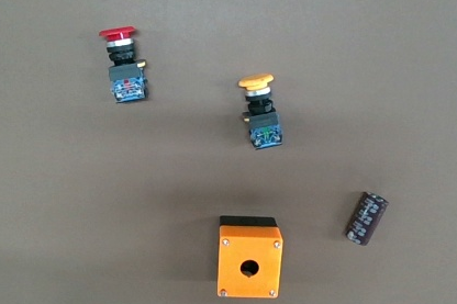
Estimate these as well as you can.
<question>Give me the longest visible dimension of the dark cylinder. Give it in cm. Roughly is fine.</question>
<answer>6 cm</answer>
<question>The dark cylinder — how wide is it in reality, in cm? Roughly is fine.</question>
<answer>3 cm</answer>
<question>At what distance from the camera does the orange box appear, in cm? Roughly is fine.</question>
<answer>49 cm</answer>
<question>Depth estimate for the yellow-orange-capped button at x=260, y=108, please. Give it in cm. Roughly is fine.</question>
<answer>47 cm</answer>
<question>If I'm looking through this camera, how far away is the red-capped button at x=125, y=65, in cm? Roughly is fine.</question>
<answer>46 cm</answer>
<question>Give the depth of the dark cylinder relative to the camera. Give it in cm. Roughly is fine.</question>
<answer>52 cm</answer>
